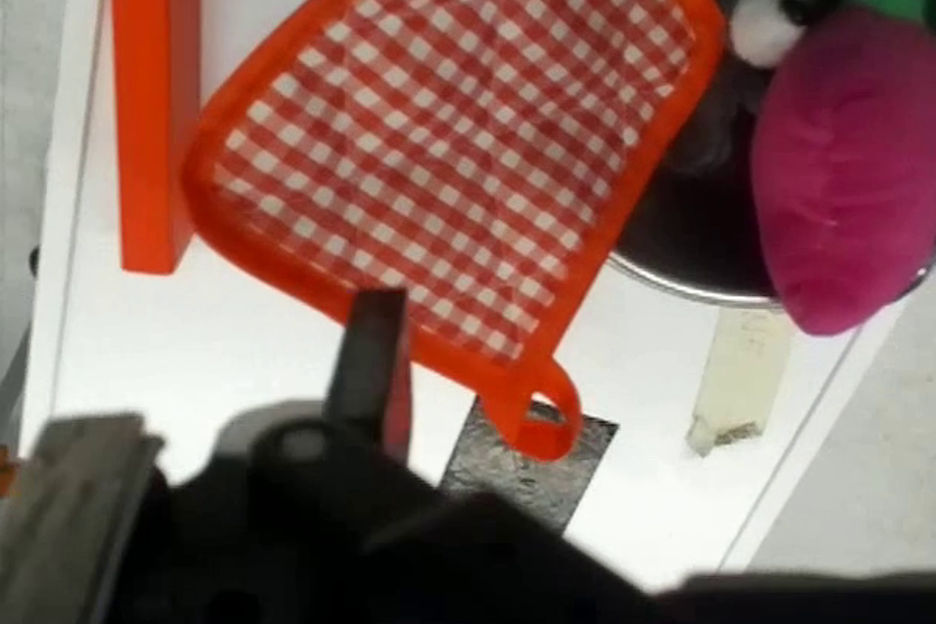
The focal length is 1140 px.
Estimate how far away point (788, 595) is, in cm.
9.5
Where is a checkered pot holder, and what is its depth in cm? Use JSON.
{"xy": [434, 133], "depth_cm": 23.7}
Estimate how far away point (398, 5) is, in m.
0.217
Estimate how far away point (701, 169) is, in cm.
28.4
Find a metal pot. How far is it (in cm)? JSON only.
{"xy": [690, 250], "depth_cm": 28.1}
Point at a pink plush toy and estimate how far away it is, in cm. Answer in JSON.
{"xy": [857, 148], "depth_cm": 24.1}
